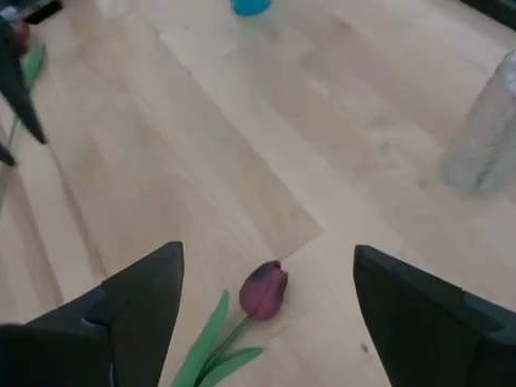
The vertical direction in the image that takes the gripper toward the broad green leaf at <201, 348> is down.
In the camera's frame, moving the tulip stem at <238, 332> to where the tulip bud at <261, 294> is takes 18 mm to the right, 37 mm up and 18 mm back.
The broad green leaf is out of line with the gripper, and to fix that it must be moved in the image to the right.
